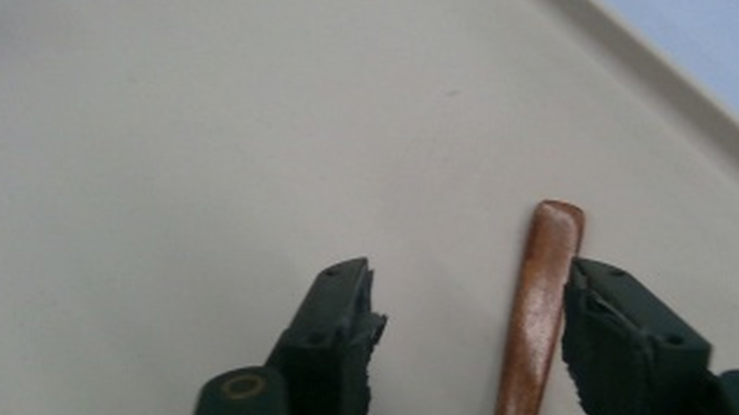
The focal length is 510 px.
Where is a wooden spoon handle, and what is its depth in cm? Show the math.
Location: (555, 227)
Edges: (501, 372), (544, 382)
Span in the image = √((544 − 501)² + (382 − 372)²) = 44 px
Real span ≈ 1.3 cm
Distance = focal length × real span / span in the image = 510 × 1.3 / 44 = 15.1 cm
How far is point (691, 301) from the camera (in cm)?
15.2
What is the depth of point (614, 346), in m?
0.08
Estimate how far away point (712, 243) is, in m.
0.15
